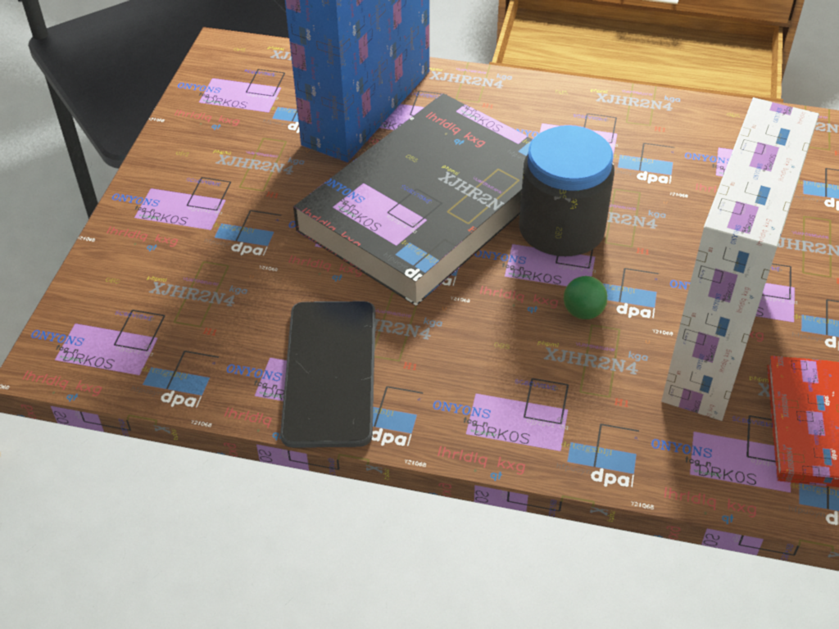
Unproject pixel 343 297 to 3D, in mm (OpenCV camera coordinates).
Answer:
(-71, -16, 1082)

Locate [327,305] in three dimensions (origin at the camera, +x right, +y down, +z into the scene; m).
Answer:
(-0.085, -0.008, 1.065)

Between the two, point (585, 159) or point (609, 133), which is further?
point (609, 133)

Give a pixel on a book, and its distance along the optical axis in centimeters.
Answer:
(420,198), 112.1 centimeters

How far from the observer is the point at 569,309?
1.047 m

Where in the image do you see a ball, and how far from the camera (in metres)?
(585,297), 1.033 metres

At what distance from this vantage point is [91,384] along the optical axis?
40.03 inches

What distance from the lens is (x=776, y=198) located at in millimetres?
860

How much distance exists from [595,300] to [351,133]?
32.5 centimetres

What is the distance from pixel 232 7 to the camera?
2.144m

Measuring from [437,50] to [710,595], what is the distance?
151.8 cm

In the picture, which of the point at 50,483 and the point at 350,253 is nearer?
the point at 350,253

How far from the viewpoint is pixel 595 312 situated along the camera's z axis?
1040mm

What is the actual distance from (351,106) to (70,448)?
1.133m

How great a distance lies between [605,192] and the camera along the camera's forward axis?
1.064 metres

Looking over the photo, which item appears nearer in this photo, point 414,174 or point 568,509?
point 568,509

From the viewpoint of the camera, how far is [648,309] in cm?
107.0

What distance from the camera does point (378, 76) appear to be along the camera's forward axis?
119.8cm

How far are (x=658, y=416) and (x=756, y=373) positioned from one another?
0.338 ft
